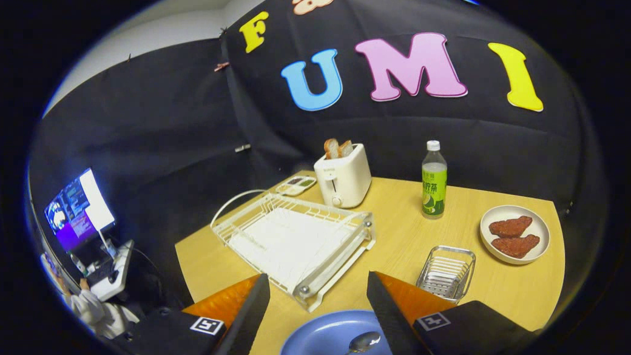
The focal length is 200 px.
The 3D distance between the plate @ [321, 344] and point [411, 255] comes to 25.7 cm.
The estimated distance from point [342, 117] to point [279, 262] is 65.0 cm.
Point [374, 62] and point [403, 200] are 55.9 cm apart.
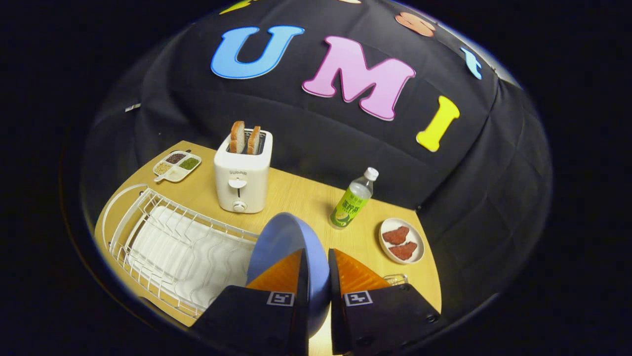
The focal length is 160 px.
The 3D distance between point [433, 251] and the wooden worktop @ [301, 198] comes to 88.9 cm.
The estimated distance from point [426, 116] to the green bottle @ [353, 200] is 52.0 cm.
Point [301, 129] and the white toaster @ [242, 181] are 32.7 cm apart.
